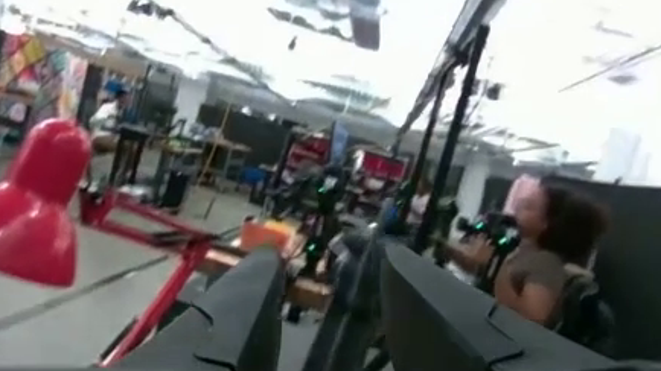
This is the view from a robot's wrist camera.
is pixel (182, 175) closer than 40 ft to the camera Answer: Yes
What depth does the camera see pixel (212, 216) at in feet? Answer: 17.4 ft
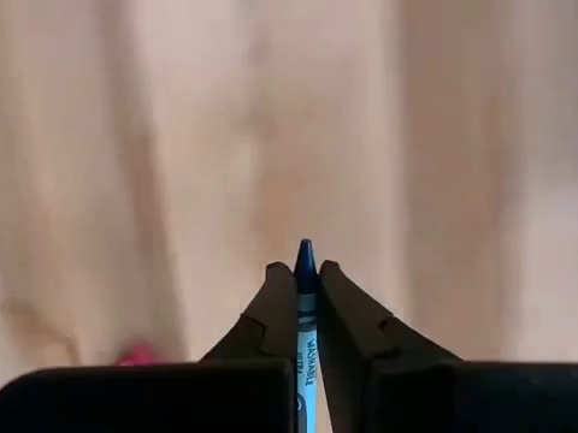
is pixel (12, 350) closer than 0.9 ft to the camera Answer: Yes
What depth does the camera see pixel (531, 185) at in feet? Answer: 0.5 ft
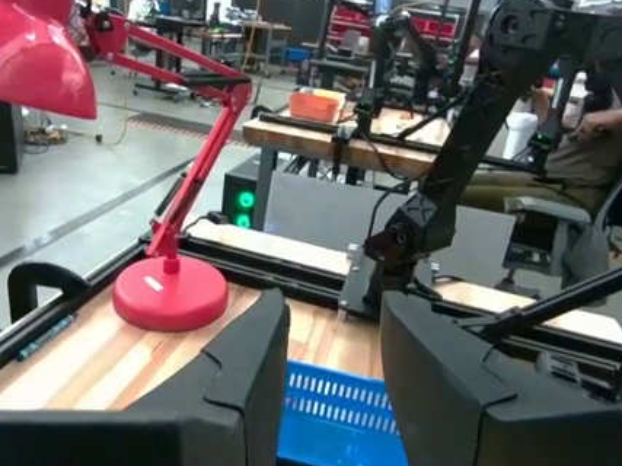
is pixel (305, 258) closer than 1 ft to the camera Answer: No
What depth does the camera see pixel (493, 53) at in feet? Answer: 1.6 ft
